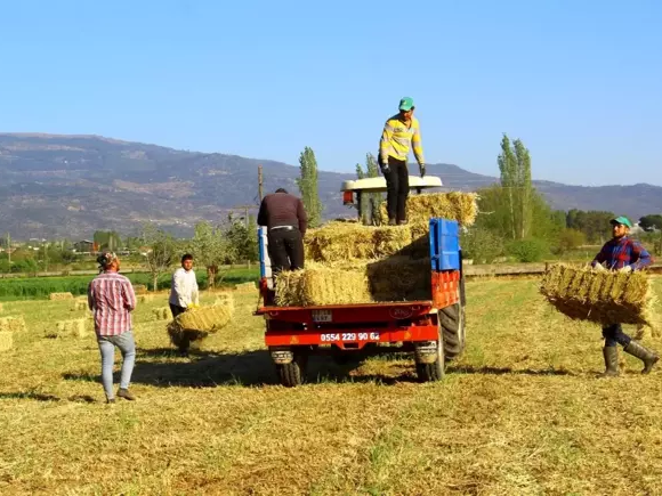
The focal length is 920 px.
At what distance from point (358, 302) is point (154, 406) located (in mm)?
2595

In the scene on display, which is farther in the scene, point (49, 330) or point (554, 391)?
point (49, 330)

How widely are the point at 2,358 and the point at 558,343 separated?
916 centimetres

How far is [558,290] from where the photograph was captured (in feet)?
34.5

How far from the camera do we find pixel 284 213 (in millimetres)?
11110

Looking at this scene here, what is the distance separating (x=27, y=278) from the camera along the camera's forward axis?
65.7 metres

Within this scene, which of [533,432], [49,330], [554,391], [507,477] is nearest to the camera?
[507,477]

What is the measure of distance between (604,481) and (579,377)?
4759 mm

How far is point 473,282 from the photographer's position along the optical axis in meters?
42.1

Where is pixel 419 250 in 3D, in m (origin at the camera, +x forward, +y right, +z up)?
(11.02, 1.06, -0.03)

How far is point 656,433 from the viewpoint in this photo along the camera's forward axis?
24.0 feet

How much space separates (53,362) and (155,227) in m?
43.3

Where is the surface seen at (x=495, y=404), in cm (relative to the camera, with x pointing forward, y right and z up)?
(884, 158, -150)

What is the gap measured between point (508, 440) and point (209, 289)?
140ft

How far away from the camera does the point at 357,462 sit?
21.6 ft

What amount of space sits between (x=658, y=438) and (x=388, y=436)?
2075mm

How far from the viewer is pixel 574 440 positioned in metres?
7.09

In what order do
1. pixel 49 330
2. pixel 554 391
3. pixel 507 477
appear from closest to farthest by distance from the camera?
pixel 507 477 → pixel 554 391 → pixel 49 330

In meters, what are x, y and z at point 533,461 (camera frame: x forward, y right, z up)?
(6.47, 1.42, -1.50)

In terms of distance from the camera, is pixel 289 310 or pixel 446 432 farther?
pixel 289 310

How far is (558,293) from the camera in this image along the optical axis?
10485 millimetres

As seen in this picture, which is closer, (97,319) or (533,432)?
(533,432)

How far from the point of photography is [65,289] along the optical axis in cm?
5225
